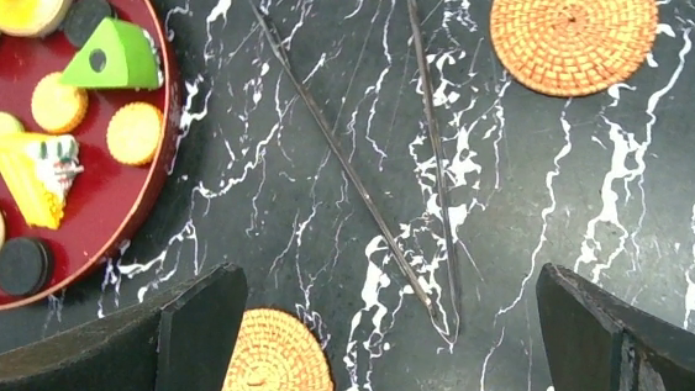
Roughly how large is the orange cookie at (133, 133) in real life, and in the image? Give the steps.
True size ≈ 4.8 cm
Opposite edges: (129, 165), (138, 102)
Size in pixels = √((138 − 129)² + (165 − 102)²) = 64 px
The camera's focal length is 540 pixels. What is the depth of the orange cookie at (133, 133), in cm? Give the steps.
Distance from the camera = focal length × true size ÷ size in pixels = 540 × 4.8 ÷ 64 = 40.5 cm
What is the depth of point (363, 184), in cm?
37.2
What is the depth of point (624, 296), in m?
0.327
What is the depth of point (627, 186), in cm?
33.5
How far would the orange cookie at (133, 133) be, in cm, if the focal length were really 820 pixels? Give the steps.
Distance from the camera = focal length × true size ÷ size in pixels = 820 × 4.8 ÷ 64 = 61.5 cm
